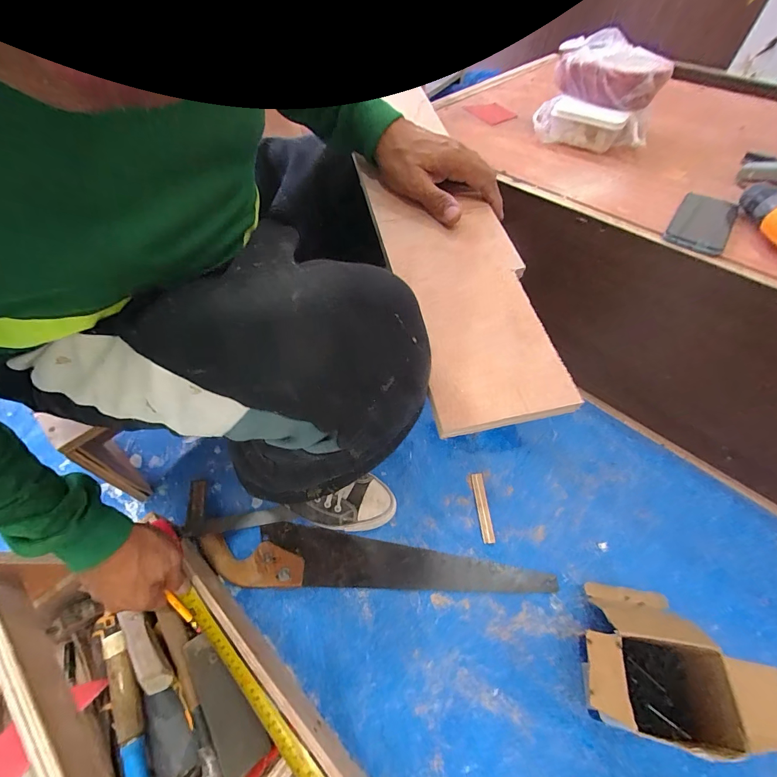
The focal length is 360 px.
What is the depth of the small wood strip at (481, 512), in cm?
63.1
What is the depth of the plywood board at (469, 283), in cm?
36.6
